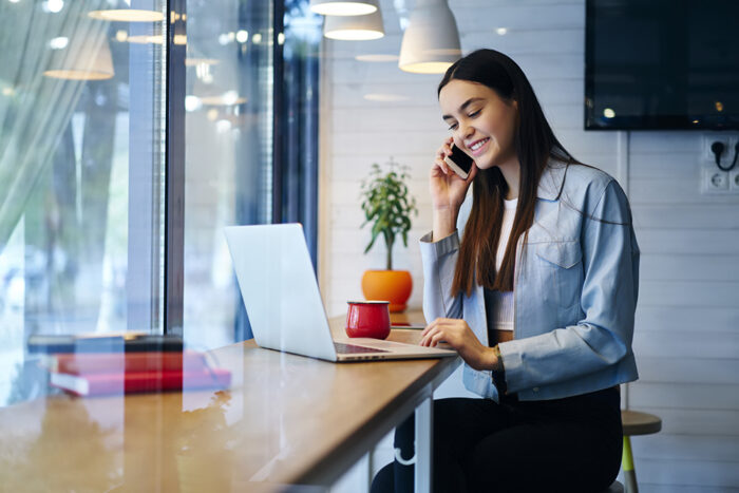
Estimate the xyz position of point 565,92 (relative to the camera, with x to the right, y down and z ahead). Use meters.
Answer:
(0.70, -0.55, 2.65)

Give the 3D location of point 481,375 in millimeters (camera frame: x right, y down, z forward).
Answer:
(226, 259, 1489)

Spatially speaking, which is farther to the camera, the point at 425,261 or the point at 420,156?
the point at 420,156

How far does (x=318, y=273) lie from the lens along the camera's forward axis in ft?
9.14

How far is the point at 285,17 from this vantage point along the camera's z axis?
2688mm

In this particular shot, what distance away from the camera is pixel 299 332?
1.22 meters

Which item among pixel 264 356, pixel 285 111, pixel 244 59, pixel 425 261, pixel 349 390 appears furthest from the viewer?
pixel 285 111

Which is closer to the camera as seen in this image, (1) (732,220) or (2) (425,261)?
(2) (425,261)

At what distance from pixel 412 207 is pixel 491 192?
102 centimetres

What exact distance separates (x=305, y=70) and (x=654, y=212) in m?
1.36

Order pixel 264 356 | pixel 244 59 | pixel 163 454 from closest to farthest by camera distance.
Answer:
1. pixel 163 454
2. pixel 264 356
3. pixel 244 59

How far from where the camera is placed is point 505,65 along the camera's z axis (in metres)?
1.51

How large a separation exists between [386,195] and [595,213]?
1.25 metres

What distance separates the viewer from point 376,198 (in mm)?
2582

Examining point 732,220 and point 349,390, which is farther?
point 732,220

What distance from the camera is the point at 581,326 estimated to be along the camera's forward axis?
1.31m

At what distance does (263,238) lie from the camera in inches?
48.3

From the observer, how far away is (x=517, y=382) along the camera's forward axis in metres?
1.30

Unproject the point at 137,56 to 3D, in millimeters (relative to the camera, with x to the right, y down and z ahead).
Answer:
(-443, -364, 1417)

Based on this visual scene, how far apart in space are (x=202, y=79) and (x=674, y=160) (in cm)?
168

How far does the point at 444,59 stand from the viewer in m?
2.54

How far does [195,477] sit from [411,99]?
7.57 feet

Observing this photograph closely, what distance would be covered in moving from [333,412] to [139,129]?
860 millimetres
